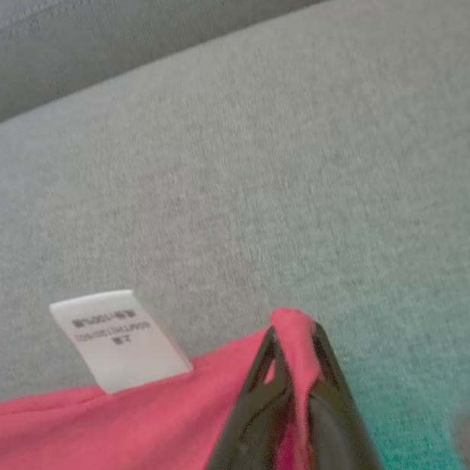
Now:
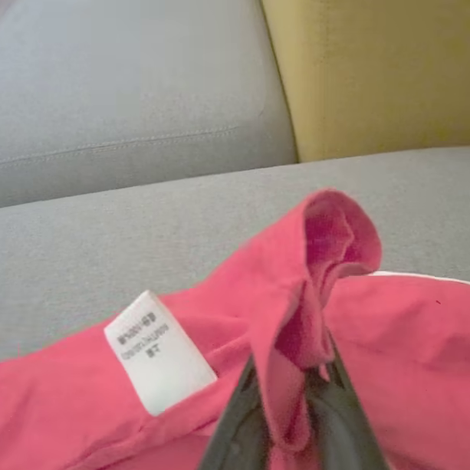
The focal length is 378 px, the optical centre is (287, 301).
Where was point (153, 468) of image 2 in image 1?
out of view
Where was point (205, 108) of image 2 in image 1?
out of view
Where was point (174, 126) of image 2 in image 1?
out of view
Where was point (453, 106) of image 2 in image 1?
out of view
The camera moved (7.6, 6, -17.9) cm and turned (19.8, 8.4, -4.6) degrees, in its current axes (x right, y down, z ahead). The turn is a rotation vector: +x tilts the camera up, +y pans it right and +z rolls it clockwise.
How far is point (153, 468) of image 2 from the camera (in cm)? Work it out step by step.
In image 1: out of view, so can't triangulate
Depth by eye ≈ 19.7 cm
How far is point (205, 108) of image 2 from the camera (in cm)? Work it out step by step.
In image 1: out of view, so can't triangulate
Depth by eye ≈ 52.3 cm
